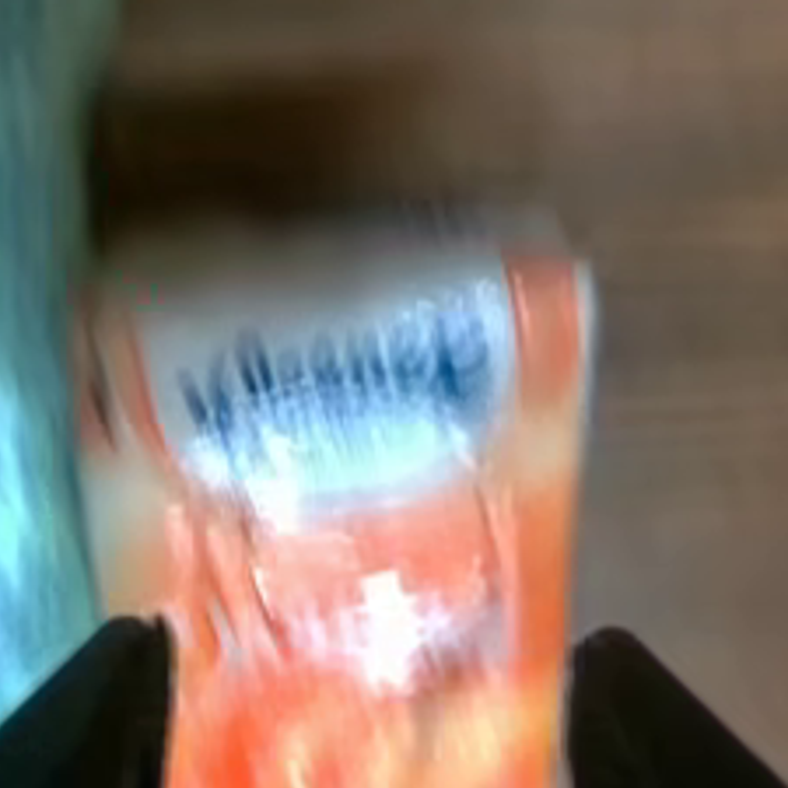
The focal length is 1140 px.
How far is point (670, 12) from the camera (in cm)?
12.8
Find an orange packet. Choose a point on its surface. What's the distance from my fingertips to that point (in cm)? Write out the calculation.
Where the fingertips would meet: pixel (376, 682), depth: about 9.5 cm
Orange packet: pixel (337, 376), depth: about 10.5 cm
Forward = object depth - fingertip depth = 10.5 - 9.5 = 1.0 cm
Right of the fingertips: about -0.4 cm
Down from the fingertips: about -2.5 cm
Straight-line distance = sqrt(forward^2 + right^2 + down^2) = sqrt(1.0^2 + (-0.4)^2 + (-2.5)^2) = 2.7 cm
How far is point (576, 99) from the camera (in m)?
0.131
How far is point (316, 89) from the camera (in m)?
0.127
